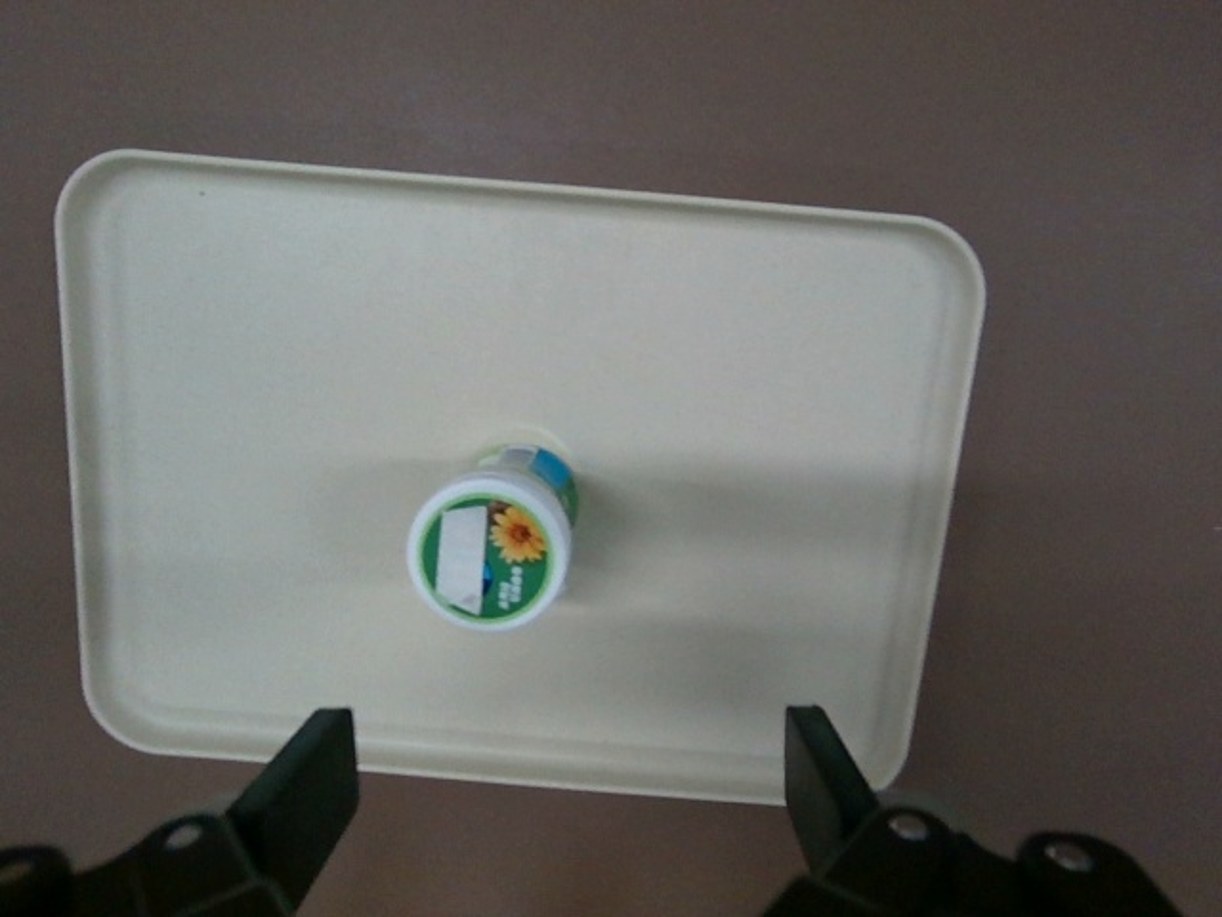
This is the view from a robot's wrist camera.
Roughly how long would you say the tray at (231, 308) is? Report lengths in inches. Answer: close to 15.3 in
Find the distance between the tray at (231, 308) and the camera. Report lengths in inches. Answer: 12.4 in.
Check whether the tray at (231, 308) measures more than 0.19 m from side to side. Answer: yes
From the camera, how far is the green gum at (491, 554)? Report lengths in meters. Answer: The depth is 0.247 m.
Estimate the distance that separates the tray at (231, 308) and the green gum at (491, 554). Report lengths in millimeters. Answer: Roughly 171 mm.
